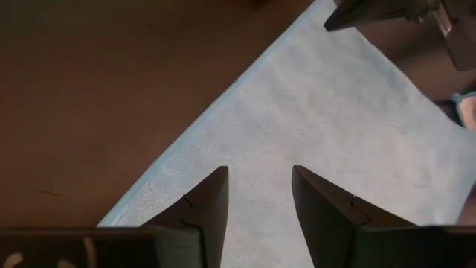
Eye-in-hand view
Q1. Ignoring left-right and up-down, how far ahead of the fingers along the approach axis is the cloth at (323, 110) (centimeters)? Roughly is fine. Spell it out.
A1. Sixteen centimetres.

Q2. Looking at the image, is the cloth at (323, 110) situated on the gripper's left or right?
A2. Right.

